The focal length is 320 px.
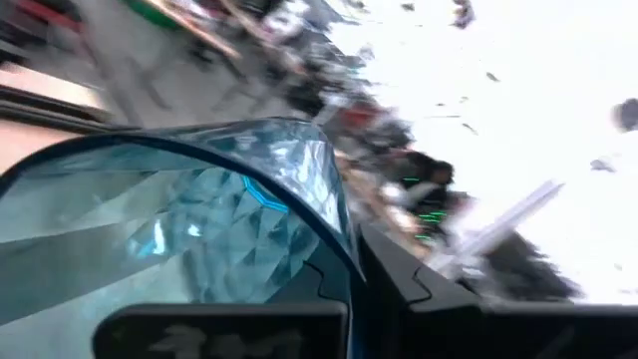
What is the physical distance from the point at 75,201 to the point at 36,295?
32 mm

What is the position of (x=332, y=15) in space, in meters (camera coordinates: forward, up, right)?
(3.701, 1.915, 0.136)

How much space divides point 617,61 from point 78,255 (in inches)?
150.94

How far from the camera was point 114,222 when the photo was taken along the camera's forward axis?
124 millimetres

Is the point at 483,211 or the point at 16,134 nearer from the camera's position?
the point at 16,134

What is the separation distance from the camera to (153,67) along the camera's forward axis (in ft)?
9.554

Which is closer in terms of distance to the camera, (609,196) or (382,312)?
(382,312)

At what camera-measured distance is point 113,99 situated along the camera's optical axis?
7.644 ft

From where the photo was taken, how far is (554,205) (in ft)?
9.190

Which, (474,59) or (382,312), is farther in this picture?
(474,59)

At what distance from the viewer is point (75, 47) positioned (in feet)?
7.796

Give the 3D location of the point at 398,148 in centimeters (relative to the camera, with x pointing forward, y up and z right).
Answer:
(347.5, 35.2, 83.9)

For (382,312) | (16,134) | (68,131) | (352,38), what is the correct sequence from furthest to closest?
(352,38)
(68,131)
(16,134)
(382,312)

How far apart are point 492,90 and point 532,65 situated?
0.391m

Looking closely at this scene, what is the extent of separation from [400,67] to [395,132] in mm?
721

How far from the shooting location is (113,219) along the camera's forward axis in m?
0.123

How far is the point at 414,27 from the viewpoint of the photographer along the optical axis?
3465 mm

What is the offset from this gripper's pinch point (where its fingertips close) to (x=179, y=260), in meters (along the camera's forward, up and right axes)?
(0.028, -0.016, -0.071)

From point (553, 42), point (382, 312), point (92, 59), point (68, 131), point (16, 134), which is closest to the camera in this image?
point (382, 312)

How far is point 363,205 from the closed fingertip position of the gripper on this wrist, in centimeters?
276.2

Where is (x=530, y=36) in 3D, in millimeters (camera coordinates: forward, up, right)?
(3018, 1373, 2001)

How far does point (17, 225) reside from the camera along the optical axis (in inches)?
3.93

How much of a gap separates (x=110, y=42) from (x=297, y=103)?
1.945m

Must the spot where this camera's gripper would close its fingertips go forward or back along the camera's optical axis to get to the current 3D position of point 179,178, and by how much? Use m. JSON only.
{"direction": "forward", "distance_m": 0.022}

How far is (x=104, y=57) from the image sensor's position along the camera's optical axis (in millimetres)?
2623

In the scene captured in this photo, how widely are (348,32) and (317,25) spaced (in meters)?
0.379

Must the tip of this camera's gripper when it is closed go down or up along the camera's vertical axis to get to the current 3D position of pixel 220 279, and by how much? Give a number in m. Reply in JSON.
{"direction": "down", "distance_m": 0.024}
